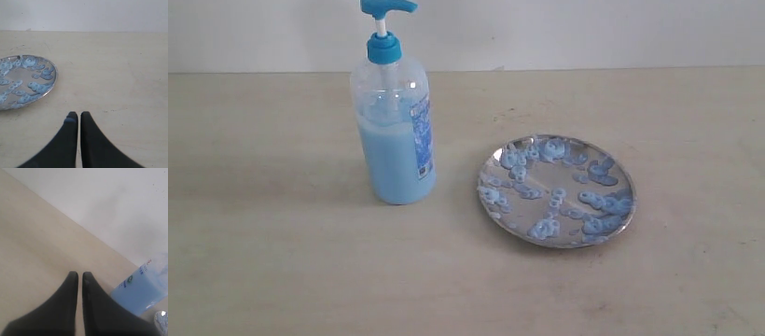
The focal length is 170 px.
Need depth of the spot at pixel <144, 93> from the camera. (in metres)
0.383 meters

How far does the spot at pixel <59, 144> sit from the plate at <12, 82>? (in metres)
0.376 meters

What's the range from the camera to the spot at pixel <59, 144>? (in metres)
0.078 meters

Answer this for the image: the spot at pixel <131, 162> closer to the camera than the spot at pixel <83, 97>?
yes

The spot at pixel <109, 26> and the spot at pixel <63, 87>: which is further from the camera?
the spot at pixel <109, 26>

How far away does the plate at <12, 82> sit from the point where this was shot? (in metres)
0.417 meters

